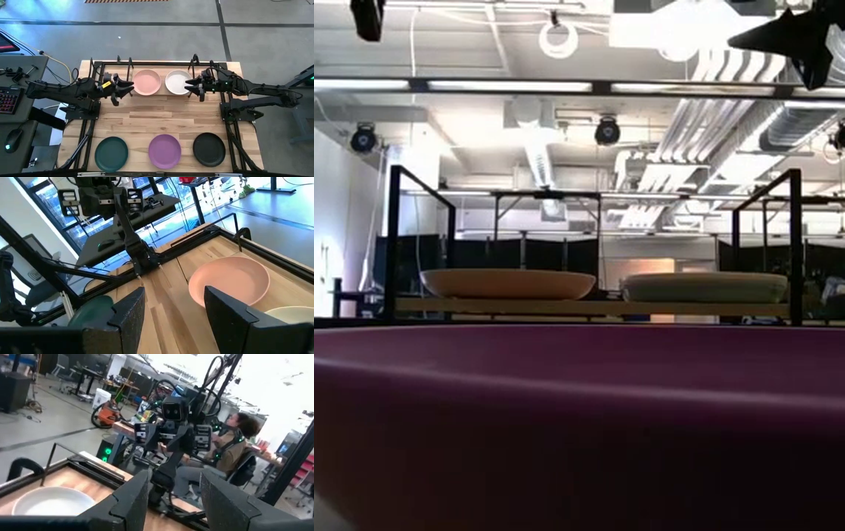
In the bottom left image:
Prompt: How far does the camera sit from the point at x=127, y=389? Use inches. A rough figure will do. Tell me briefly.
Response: Along the camera's viewing axis, the point at x=127, y=389 is 214 inches out.

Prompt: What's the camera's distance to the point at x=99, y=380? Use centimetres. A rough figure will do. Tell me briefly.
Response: From the lens, the point at x=99, y=380 is about 554 centimetres away.

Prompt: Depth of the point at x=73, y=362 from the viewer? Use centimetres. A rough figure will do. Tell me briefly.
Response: From where the picture was taken, the point at x=73, y=362 is about 554 centimetres away.

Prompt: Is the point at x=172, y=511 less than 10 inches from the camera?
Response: Nope.

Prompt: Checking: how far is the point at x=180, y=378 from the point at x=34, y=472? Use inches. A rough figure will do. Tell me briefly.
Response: Taking depth into account, the point at x=180, y=378 and the point at x=34, y=472 are 203 inches apart.

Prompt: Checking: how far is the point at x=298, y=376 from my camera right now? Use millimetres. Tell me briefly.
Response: From the viewpoint of this photo, the point at x=298, y=376 is 4251 millimetres away.

